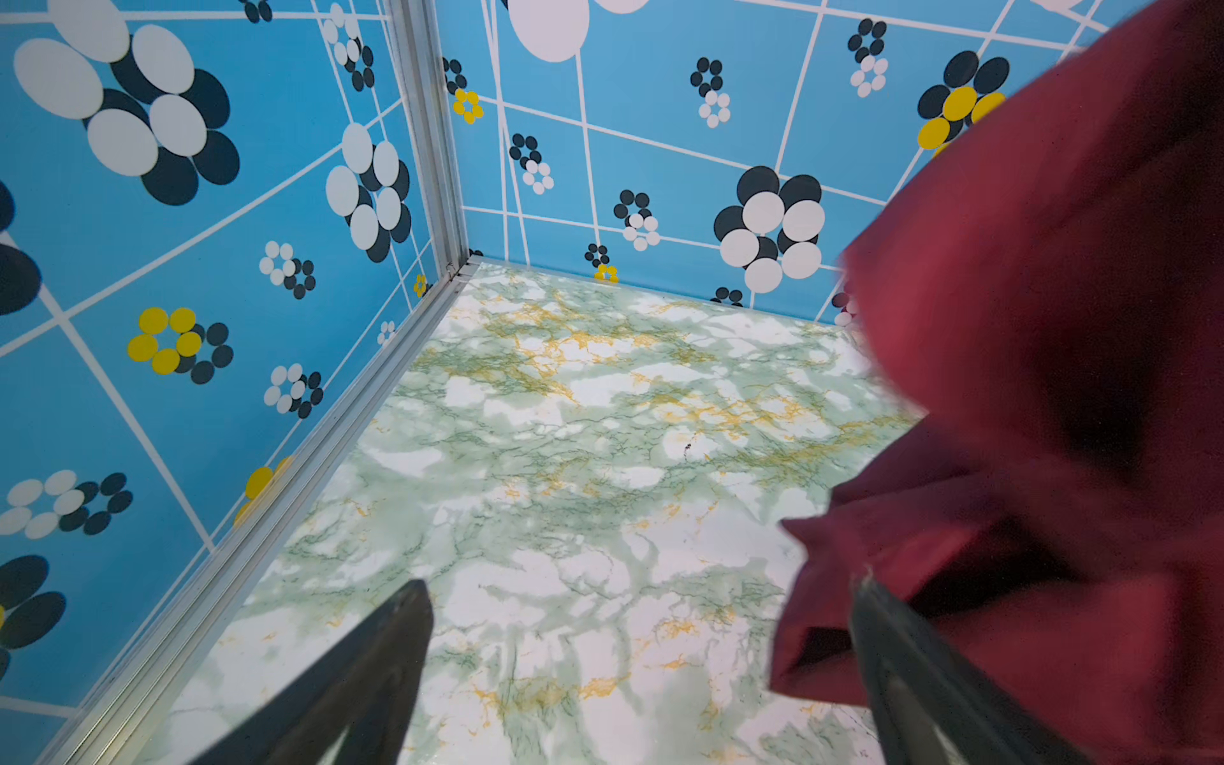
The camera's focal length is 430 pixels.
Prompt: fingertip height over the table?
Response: 26.0cm

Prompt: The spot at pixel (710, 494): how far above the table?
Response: 0.0cm

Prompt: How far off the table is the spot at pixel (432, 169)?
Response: 11.4cm

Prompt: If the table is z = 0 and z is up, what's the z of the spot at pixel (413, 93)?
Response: 19.5cm

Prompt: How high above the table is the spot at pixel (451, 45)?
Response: 24.0cm

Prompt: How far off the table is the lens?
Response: 36.0cm

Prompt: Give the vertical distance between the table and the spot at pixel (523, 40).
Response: 25.7cm

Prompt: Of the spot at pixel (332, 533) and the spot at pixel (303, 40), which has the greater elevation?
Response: the spot at pixel (303, 40)

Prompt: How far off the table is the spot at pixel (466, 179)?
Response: 9.6cm

